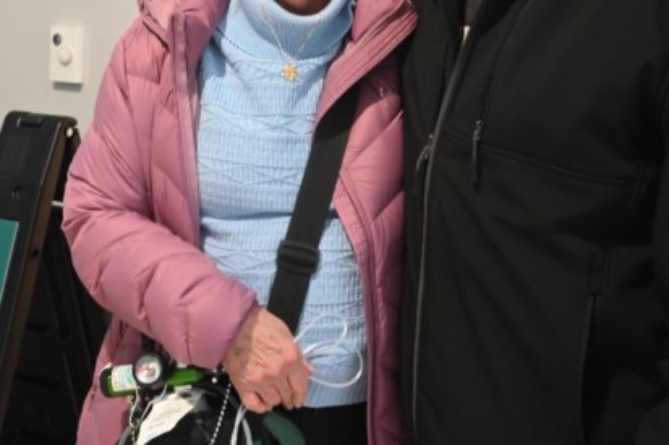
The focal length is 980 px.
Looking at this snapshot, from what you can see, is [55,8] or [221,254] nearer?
[221,254]

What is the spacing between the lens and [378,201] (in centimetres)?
124

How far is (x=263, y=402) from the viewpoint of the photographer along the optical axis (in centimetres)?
121

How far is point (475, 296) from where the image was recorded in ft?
3.59

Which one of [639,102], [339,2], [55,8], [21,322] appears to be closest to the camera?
[639,102]

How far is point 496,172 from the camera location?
1060 mm

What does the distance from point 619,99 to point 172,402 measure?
631 millimetres

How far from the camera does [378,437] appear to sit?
4.20 feet

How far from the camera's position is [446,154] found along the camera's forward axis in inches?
43.5

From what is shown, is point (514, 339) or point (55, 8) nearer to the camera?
point (514, 339)

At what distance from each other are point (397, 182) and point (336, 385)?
0.88 feet

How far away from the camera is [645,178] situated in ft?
3.31

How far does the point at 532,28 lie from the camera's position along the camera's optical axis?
103cm

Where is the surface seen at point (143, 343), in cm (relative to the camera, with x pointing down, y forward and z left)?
(17, 137, 27)

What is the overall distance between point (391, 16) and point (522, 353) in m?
0.43

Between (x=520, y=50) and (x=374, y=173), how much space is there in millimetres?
274

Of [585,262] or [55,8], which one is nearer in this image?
[585,262]

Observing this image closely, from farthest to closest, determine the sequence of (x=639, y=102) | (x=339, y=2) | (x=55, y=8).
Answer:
(x=55, y=8) > (x=339, y=2) > (x=639, y=102)

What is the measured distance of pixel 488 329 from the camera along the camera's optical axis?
3.58 feet

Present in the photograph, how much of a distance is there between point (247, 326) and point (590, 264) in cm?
40

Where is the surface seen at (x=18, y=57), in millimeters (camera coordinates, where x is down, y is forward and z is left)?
(-398, 2292, 765)

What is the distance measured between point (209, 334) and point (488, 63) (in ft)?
1.44

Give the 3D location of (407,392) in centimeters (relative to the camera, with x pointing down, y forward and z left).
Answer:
(20, 122, -8)
